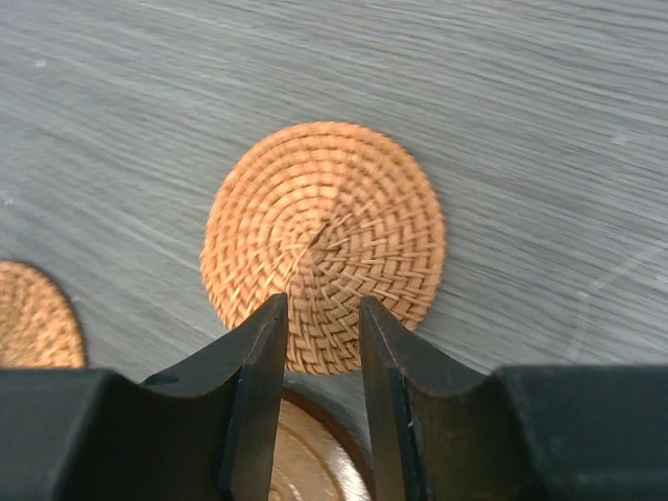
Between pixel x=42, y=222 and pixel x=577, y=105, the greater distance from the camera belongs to pixel x=42, y=222.
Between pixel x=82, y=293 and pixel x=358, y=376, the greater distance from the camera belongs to pixel x=82, y=293.
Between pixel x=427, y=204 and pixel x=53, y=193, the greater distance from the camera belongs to pixel x=53, y=193.
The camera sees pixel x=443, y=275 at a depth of 150 mm.
